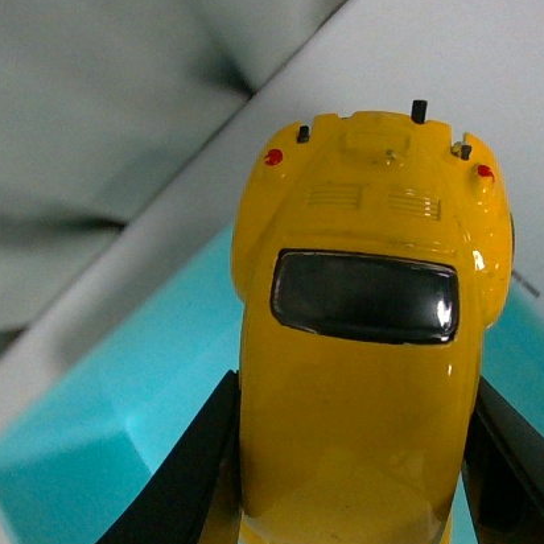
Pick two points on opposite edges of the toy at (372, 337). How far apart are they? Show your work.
Actual size ≈ 3.5 cm
Edges: (242, 337), (482, 337)
Size in pixels = 482 - 242 = 240 px
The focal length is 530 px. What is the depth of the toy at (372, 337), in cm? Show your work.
Distance from the camera = focal length × actual size / size in pixels = 530 × 3.5 / 240 = 7.7 cm
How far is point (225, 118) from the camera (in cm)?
34.1
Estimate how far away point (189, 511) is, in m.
0.065
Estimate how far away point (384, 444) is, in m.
0.076
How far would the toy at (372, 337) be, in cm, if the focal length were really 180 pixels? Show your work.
Distance from the camera = focal length × actual size / size in pixels = 180 × 3.5 / 240 = 2.6 cm
